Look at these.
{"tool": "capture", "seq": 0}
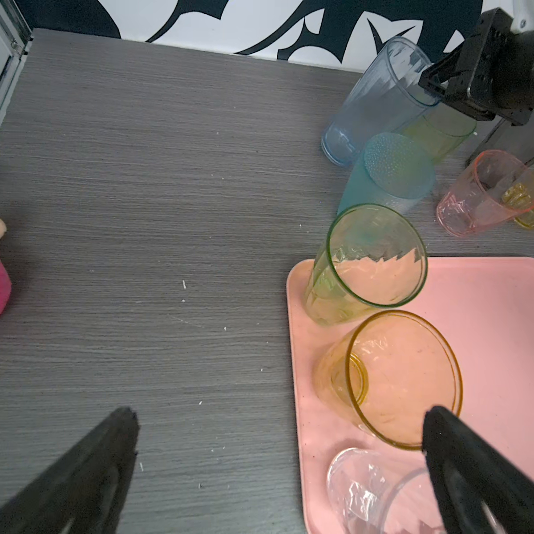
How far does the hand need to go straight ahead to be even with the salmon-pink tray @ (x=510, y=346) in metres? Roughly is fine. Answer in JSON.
{"result_m": 0.22}

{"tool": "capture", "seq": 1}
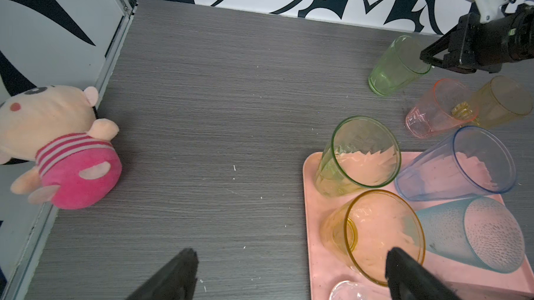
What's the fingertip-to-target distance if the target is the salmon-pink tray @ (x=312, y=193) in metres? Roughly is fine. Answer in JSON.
{"result_m": 0.25}

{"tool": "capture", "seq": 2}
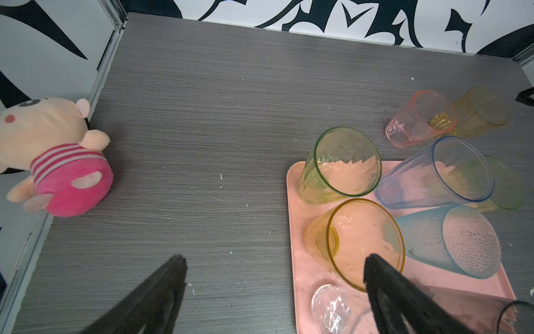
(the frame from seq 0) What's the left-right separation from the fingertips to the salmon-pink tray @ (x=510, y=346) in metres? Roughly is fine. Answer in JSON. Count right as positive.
{"right_m": 0.30}

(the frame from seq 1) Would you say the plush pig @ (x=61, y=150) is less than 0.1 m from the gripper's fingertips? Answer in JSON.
{"result": false}

